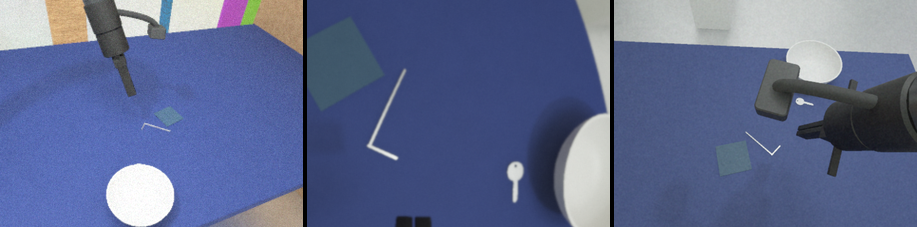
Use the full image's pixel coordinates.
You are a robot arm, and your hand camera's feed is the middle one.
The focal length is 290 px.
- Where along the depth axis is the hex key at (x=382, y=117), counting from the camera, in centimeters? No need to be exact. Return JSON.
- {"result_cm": 26}
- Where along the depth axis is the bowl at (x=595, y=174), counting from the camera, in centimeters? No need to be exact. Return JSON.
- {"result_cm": 36}
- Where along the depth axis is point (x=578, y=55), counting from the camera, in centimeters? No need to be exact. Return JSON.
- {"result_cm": 37}
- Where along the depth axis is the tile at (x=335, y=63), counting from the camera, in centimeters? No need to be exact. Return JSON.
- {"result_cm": 24}
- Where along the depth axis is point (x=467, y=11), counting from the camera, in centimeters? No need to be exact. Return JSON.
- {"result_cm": 30}
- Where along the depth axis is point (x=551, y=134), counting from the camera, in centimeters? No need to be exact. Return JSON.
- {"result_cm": 34}
